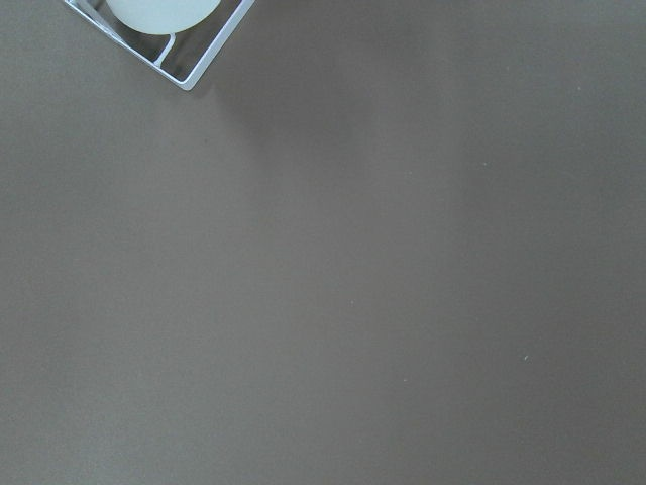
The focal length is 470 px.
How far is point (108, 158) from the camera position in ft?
1.146

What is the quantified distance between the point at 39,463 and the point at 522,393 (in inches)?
14.13

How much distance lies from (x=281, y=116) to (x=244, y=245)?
0.099 metres

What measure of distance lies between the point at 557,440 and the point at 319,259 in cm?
22.0

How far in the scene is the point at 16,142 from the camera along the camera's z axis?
0.350m

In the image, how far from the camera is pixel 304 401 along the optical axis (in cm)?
34.5

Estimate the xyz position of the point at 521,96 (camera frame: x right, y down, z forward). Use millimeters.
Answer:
(148, -111, 350)

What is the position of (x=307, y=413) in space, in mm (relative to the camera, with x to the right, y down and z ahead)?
(-12, 124, 345)

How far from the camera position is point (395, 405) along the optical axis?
0.345 m

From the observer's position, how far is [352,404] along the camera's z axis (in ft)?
1.132

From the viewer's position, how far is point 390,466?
13.54 inches

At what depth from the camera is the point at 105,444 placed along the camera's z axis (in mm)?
344

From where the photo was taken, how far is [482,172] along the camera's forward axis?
1.145 feet

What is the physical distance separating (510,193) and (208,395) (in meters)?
0.268

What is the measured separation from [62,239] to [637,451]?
0.453 m

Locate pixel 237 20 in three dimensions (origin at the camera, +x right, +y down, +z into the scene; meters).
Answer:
(-0.064, -0.167, 0.350)

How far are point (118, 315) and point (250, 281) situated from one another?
0.101m

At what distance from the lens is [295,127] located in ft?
1.148
